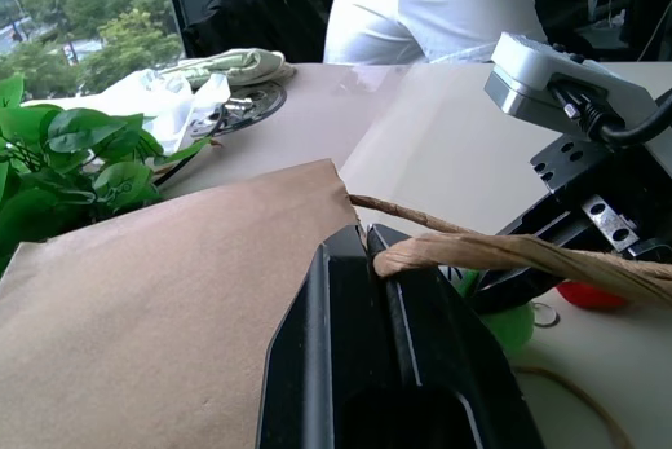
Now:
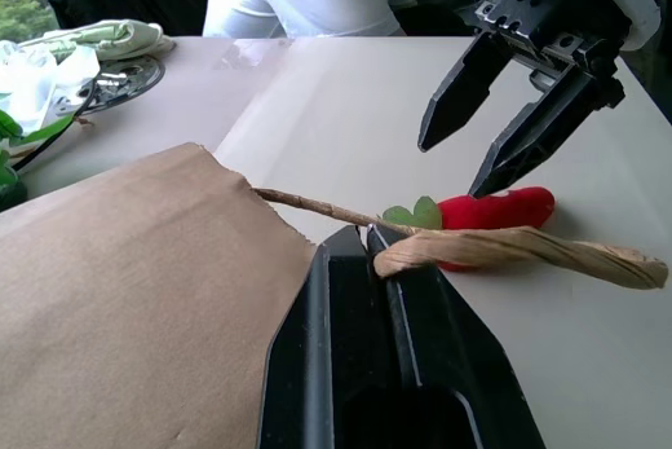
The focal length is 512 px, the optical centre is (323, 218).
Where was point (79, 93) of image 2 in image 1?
[210, 117]
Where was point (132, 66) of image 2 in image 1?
[256, 91]
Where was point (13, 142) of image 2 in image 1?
[158, 161]
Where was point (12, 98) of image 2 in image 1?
[156, 121]
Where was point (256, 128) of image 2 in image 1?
[378, 153]
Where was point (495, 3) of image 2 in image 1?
moved
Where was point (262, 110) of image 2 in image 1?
[383, 135]
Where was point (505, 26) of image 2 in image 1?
moved
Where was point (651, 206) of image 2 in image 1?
out of view
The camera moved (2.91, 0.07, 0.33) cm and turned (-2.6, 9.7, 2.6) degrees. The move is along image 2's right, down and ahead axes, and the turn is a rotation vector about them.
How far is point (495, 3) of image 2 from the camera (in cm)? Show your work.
Same point in image 1: it moved, so can't triangulate
Depth ≈ 24.4 cm
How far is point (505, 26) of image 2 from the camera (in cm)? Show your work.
Same point in image 1: it moved, so can't triangulate
Depth ≈ 23.2 cm
